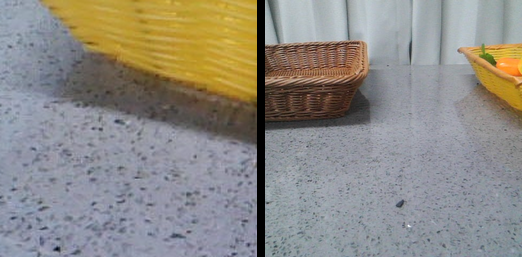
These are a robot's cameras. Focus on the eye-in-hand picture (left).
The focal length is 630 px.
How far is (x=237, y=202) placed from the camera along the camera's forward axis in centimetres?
20.2

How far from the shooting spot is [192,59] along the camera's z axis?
0.23m

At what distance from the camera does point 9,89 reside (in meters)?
0.25

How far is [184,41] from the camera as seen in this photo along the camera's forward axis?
220 mm

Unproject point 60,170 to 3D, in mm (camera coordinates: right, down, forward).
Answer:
(-22, 14, 212)

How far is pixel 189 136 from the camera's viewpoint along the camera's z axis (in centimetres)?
23.1

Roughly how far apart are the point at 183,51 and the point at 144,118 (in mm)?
30

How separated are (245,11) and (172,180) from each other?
0.196 ft

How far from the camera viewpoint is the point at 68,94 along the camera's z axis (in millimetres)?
251

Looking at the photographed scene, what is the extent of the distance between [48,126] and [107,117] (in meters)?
0.02

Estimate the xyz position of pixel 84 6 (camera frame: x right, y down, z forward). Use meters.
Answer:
(-0.015, -0.042, 0.226)

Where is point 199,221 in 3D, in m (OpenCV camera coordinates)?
(0.022, 0.029, 0.193)

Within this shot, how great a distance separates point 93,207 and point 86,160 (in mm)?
25

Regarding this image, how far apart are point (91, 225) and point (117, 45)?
80mm

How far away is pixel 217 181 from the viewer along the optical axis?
0.690 feet

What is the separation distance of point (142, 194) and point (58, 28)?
0.395 ft

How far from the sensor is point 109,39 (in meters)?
0.24

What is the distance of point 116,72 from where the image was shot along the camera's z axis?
0.875 ft
